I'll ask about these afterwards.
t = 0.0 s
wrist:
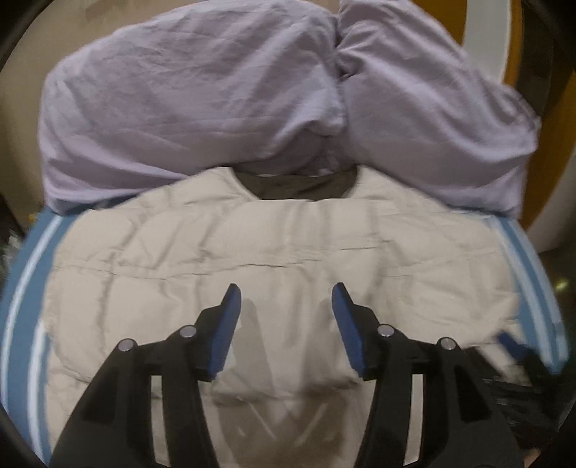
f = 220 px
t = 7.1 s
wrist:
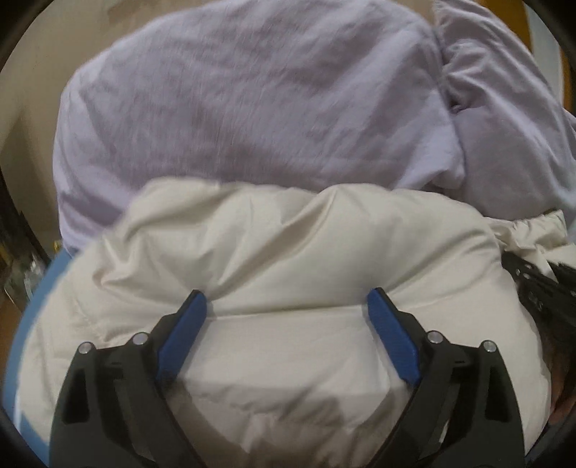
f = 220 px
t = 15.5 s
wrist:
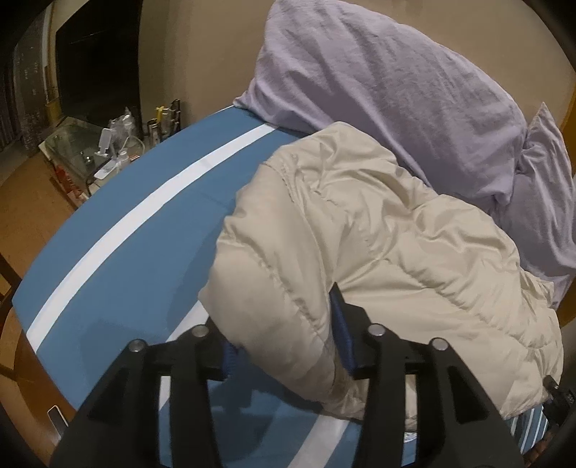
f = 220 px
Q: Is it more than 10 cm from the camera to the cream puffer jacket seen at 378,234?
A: Yes.
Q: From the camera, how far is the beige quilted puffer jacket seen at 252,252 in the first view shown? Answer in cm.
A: 16.7
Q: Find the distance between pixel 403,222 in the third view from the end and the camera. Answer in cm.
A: 23.3
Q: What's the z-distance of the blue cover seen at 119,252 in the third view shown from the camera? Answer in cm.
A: 17.5
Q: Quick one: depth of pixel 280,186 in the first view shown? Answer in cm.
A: 29.5
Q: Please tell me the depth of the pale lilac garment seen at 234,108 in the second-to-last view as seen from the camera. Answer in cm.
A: 16.1
